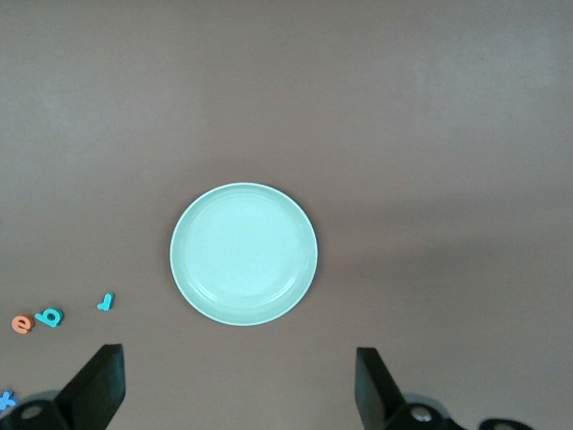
The physical width of the blue plate comes out to 19.7 cm.
Relative to the camera, the blue plate sits at a depth of 55.1 cm.
